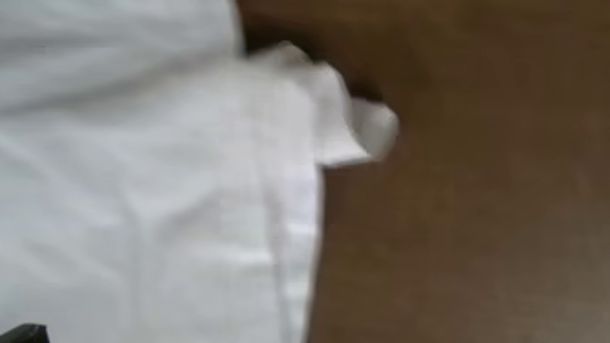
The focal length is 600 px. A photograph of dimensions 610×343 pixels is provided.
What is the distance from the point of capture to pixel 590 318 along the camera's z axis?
0.23m

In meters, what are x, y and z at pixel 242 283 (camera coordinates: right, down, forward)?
(-0.025, 0.046, 0.250)

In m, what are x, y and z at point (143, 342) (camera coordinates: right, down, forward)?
(-0.069, 0.073, 0.264)

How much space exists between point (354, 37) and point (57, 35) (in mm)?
125

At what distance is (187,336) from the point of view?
259 millimetres

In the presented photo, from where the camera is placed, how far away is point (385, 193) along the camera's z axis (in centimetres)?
23.4

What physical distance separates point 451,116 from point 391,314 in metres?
0.08

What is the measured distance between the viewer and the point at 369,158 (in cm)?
23.1

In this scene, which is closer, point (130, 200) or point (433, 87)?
point (433, 87)

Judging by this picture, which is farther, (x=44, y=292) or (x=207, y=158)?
(x=44, y=292)

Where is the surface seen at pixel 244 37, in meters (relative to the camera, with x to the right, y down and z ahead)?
(-0.024, -0.053, 0.236)

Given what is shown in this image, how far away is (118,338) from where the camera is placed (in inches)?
10.46

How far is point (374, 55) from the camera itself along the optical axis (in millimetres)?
227

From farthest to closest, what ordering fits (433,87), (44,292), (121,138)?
(44,292), (121,138), (433,87)

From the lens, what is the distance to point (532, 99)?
218mm

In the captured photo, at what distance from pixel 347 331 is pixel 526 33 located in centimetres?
13.6

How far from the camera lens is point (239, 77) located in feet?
0.76

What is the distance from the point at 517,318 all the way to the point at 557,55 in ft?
0.33

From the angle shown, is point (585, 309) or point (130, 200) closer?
point (585, 309)

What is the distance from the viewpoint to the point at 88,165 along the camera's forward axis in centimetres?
25.7

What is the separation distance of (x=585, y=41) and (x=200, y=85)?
0.481 feet

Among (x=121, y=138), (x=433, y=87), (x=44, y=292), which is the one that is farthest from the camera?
(x=44, y=292)

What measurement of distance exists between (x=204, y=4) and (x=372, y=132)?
0.08 m
